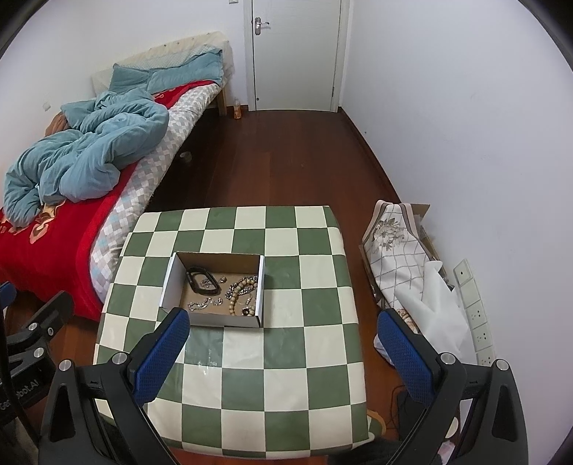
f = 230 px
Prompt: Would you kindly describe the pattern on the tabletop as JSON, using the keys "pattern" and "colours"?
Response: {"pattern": "checkered", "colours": ["green", "white"]}

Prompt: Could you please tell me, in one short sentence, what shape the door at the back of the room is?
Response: The door is a tall rectangle.

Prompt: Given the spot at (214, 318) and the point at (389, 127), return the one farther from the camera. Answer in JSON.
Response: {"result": "point at (389, 127)"}

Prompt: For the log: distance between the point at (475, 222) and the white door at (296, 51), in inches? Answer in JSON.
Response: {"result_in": 80.6}

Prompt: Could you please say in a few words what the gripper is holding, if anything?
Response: Nothing; it is empty.

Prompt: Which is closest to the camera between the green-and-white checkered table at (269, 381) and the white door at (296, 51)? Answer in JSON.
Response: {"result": "green-and-white checkered table"}

